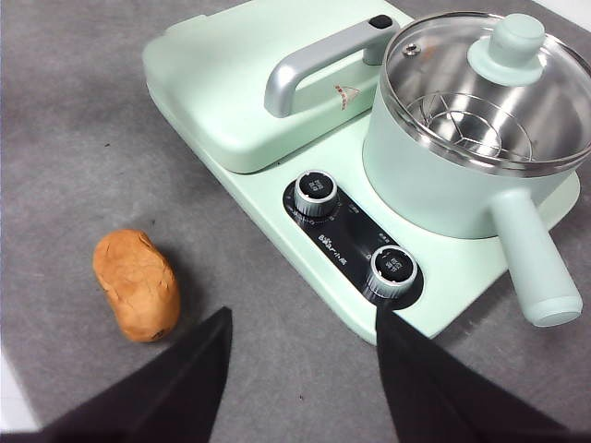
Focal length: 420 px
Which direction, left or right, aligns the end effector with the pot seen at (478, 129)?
Right.
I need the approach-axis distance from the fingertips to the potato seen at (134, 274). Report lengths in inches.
6.6 in.
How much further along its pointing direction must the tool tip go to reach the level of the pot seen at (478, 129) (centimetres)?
25.8 cm.
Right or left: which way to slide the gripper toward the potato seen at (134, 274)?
Left.
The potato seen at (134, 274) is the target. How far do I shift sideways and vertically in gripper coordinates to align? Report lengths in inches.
4.9 in to the left and 3.0 in down.
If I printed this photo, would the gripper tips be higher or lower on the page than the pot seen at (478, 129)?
Lower.
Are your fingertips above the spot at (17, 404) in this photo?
Yes.
